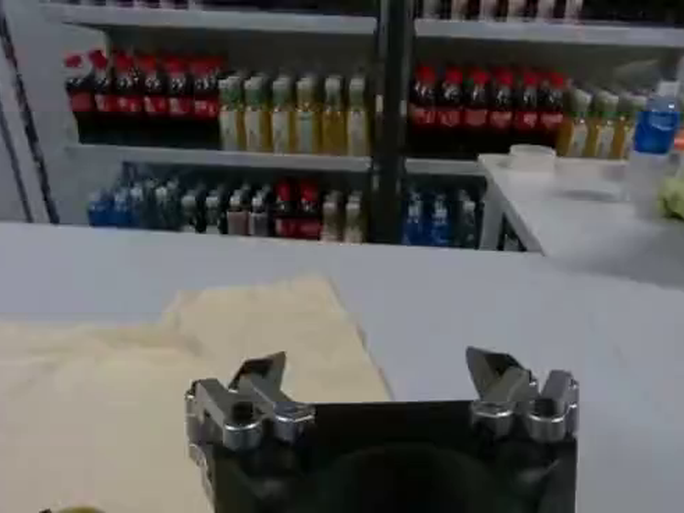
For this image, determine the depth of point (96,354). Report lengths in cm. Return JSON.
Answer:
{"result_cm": 39.9}
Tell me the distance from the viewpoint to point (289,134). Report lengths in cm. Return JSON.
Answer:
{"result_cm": 132.3}
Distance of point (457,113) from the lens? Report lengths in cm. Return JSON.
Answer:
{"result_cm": 126.4}
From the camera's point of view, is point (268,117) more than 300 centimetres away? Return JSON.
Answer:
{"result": false}
